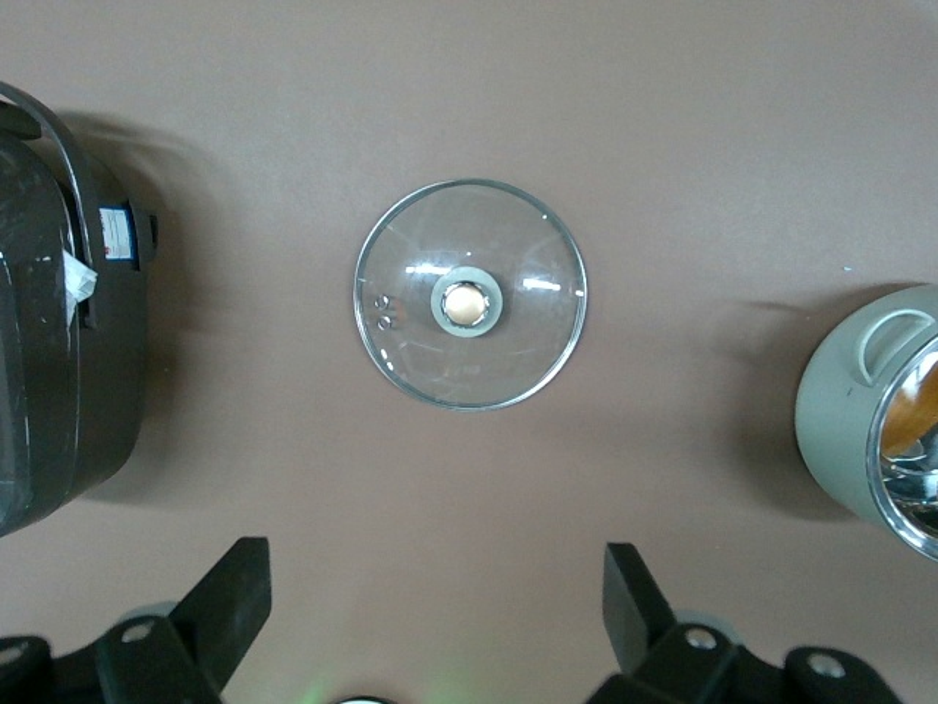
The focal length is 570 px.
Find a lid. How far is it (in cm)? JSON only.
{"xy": [471, 275], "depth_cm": 55.3}
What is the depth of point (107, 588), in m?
0.672
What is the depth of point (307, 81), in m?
0.561
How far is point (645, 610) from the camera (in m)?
0.116
